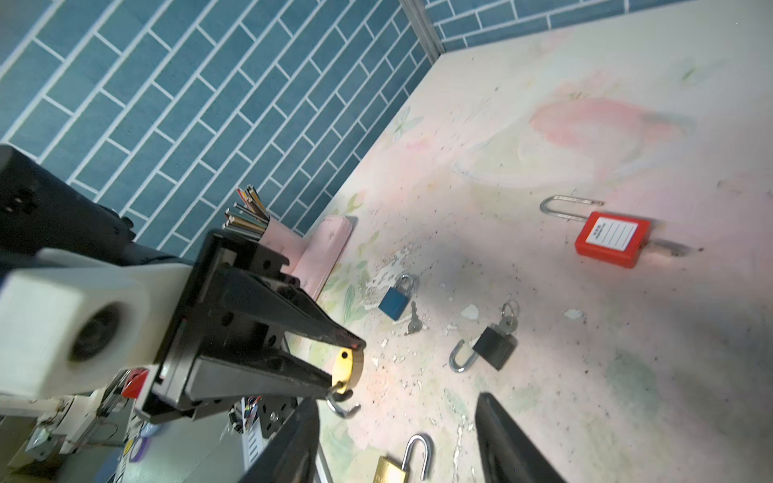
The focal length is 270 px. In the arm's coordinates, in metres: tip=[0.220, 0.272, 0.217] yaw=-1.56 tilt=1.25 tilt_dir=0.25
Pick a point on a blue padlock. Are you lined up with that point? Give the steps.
Blue padlock: at (393, 304)
Where the gripper would land, going straight down: (535, 458)
Error right in the picture ≈ -0.128 m
Error up in the picture ≈ 0.170 m
Picture right, in the arm's axes = (cos(yaw), sin(yaw)) = (cos(-1.56), sin(-1.56)) = (0.011, -1.000)
Picture up, in the arm's axes = (-sin(yaw), cos(yaw)) = (1.000, 0.011)
Move = error right * picture right + error up * picture up = -0.128 * (0.011, -1.000) + 0.170 * (1.000, 0.011) = (0.169, 0.130) m
New position = tip + move = (0.220, 0.272) + (0.169, 0.130) = (0.389, 0.402) m
Distance to move = sqrt(0.169^2 + 0.130^2) = 0.213 m
Lined up (within 0.02 m)? 0.213 >= 0.02, so no
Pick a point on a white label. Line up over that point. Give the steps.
White label: at (613, 232)
Where the gripper would land, going straight down: (535, 458)
Error right in the picture ≈ 0.125 m
Error up in the picture ≈ 0.150 m
Picture right, in the arm's axes = (cos(yaw), sin(yaw)) = (cos(-1.56), sin(-1.56)) = (0.011, -1.000)
Picture up, in the arm's axes = (-sin(yaw), cos(yaw)) = (1.000, 0.011)
Move = error right * picture right + error up * picture up = 0.125 * (0.011, -1.000) + 0.150 * (1.000, 0.011) = (0.151, -0.123) m
New position = tip + move = (0.220, 0.272) + (0.151, -0.123) = (0.371, 0.149) m
Distance to move = sqrt(0.151^2 + (-0.123)^2) = 0.195 m
Lined up to begin with (within 0.02 m)? 0.195 >= 0.02, so no
